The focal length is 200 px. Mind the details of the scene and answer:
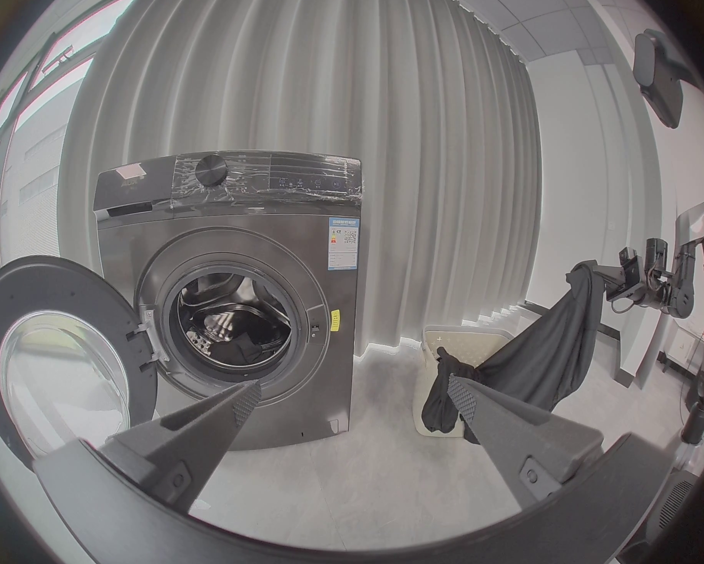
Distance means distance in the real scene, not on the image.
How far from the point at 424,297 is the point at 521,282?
1.478 meters

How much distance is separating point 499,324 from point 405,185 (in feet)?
4.660

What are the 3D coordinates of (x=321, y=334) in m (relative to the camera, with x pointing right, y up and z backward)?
(-0.073, -0.126, -0.466)

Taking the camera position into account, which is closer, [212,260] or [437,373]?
[212,260]

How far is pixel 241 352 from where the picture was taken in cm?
51.9

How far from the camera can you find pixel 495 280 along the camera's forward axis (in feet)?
4.721

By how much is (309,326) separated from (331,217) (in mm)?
248

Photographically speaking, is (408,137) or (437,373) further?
(408,137)

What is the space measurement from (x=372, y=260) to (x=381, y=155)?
0.495 meters

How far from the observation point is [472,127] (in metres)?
0.968

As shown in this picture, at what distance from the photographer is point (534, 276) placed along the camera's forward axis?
1720 mm

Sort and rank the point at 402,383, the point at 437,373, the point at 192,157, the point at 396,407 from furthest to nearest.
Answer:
the point at 402,383
the point at 396,407
the point at 437,373
the point at 192,157

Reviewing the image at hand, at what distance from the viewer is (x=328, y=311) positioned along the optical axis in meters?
0.452

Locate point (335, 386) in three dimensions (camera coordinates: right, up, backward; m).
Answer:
(-0.047, -0.293, -0.523)

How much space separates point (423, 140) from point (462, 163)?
1.020 feet

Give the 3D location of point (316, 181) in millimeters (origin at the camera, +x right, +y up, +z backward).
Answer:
(-69, 193, -357)

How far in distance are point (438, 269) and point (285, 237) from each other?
1048 millimetres

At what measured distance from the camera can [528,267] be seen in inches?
66.94

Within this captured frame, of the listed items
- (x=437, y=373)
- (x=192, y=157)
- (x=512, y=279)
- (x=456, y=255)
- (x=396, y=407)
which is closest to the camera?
(x=192, y=157)

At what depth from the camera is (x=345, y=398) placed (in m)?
0.551

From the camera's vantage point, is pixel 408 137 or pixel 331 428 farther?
pixel 408 137

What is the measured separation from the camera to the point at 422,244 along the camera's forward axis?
3.493ft

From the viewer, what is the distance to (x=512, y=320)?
1546 mm
